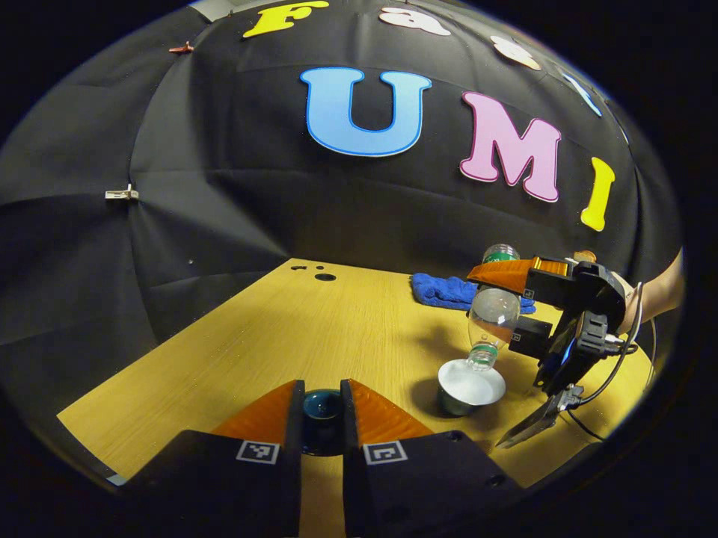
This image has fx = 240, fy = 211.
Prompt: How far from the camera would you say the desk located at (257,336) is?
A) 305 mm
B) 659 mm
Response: A

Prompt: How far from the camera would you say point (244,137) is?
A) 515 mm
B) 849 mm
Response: A

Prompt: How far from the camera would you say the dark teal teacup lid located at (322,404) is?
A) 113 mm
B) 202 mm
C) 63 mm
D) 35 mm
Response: A

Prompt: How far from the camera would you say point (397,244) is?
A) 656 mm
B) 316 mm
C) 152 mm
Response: A

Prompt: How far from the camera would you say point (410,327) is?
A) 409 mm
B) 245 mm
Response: A

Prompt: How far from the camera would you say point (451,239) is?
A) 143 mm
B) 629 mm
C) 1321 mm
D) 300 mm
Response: B

